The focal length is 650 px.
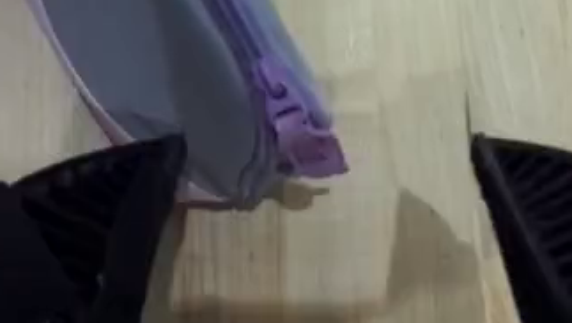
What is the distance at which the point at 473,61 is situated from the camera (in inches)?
12.20

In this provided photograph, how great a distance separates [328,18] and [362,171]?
7.3cm

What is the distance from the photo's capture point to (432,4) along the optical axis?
1.016 ft

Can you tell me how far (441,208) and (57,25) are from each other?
0.184 metres

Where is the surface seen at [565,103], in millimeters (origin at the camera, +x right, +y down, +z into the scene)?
(140, -29, 316)

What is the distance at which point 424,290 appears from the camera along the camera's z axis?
293mm

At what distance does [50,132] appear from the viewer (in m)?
0.274

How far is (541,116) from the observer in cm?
31.3

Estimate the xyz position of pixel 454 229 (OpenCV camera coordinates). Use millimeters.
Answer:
(77, 31, 299)

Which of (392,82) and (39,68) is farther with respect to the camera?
(392,82)

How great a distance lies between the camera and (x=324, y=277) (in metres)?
0.287

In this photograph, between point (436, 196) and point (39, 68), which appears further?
point (436, 196)

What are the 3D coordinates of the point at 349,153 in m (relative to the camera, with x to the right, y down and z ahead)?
(0.029, -0.004, 0.294)

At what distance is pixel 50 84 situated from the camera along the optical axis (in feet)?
0.905

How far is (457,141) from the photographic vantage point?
0.304 meters

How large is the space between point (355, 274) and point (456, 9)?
0.137m

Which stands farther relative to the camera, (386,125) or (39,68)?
(386,125)

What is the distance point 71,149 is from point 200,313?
3.38 inches

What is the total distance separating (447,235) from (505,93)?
7.6 cm

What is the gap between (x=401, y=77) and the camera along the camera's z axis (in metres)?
0.303
